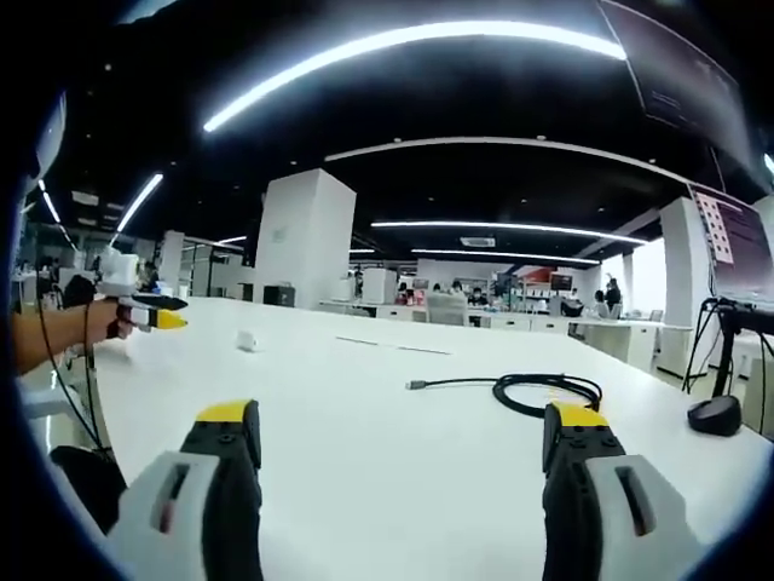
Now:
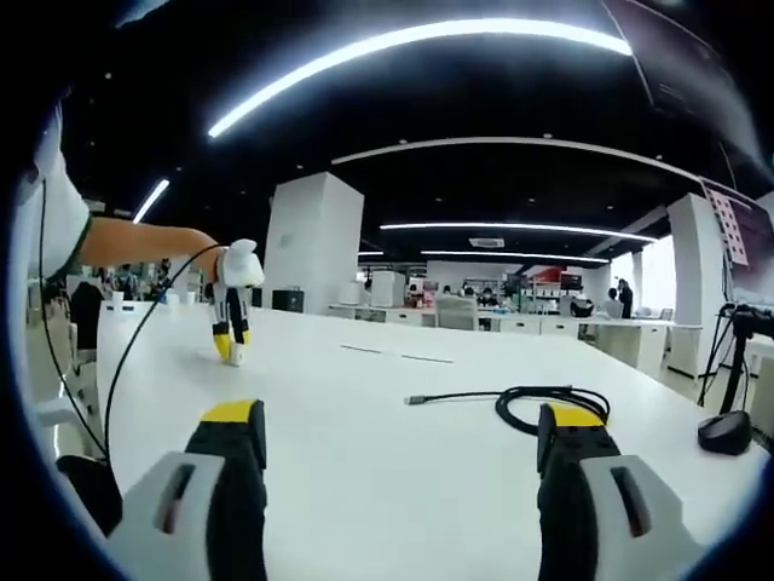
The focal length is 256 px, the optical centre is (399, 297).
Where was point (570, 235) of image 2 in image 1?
[561, 236]
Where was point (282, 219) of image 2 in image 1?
[274, 215]
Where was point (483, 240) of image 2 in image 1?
[474, 239]
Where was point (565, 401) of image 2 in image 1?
[559, 388]
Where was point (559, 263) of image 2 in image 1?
[550, 263]
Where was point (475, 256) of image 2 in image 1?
[466, 255]
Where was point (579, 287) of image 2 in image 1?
[570, 288]
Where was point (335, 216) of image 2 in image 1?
[327, 213]
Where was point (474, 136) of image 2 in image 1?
[468, 136]
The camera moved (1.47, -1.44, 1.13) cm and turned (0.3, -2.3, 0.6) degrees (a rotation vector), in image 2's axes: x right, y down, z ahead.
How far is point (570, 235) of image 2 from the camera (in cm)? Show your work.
Same point in image 1: (561, 236)
Lens distortion: too large to triangulate
Depth ~ 468.0 cm
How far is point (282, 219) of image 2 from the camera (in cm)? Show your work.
Same point in image 1: (274, 215)
Lens distortion: too large to triangulate
Depth ~ 347.3 cm
